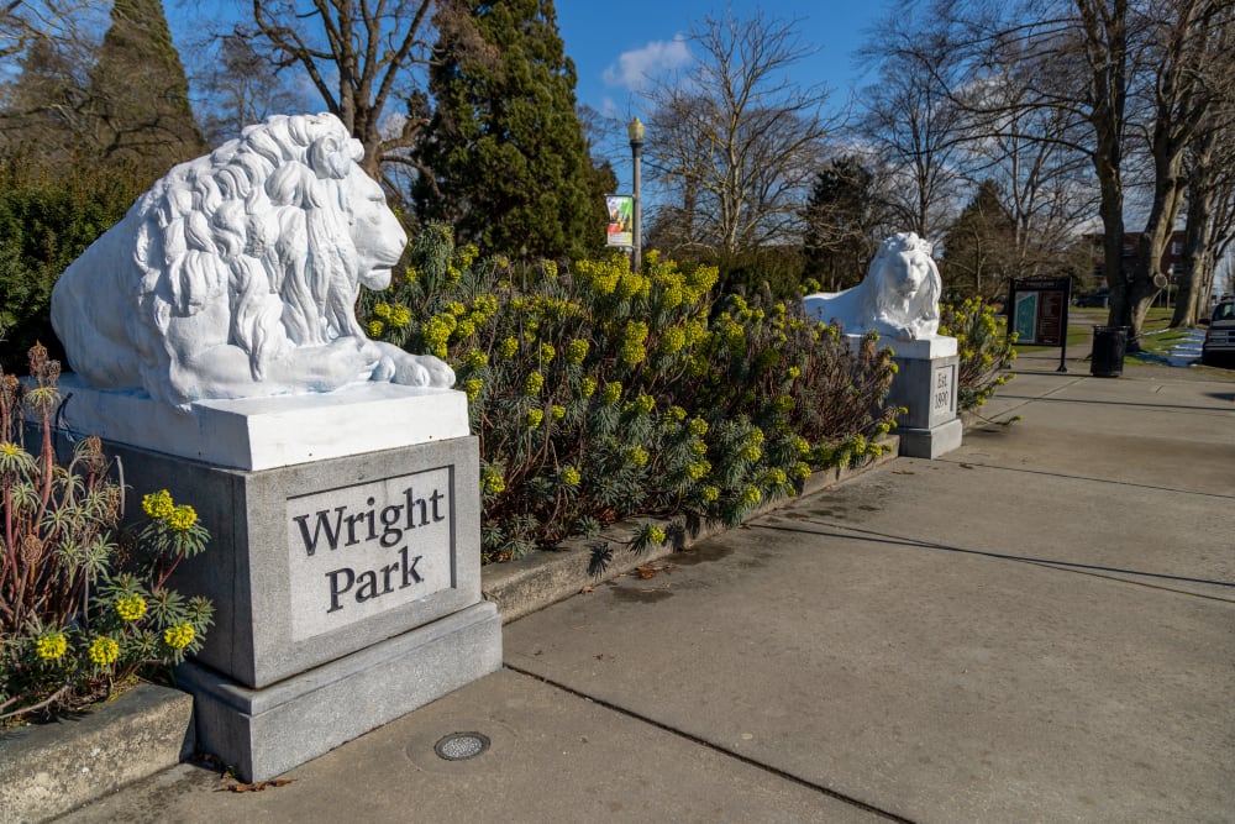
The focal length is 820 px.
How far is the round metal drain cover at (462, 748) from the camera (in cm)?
274.4
